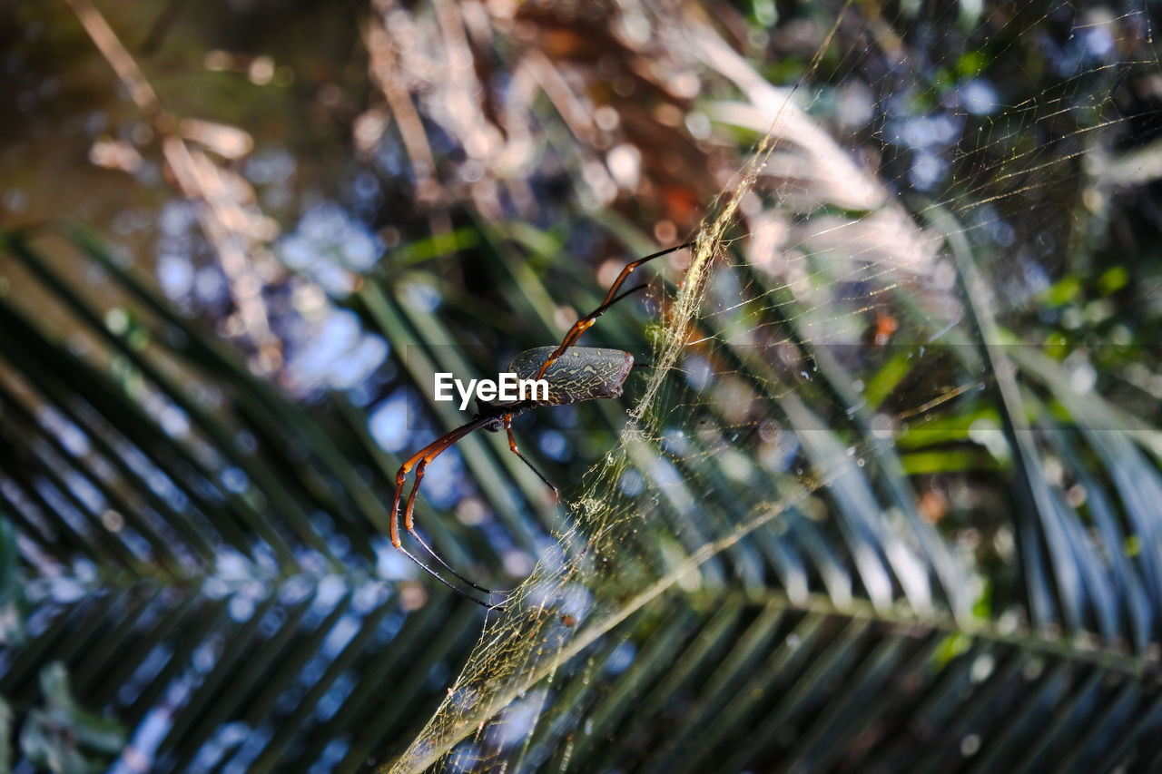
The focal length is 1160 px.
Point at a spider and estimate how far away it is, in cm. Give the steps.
Pixel: (563, 388)
Edges: (402, 553), (688, 242)
Size in the image = √((688 − 402)² + (553 − 242)²) = 423 px
Physical size ≈ 9.5 cm
Distance from the camera = focal length × physical size / size in the image = 1160 × 9.5 / 423 = 26.1 cm
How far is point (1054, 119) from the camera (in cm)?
30.8
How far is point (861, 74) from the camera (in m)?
0.31
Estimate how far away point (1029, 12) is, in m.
0.32
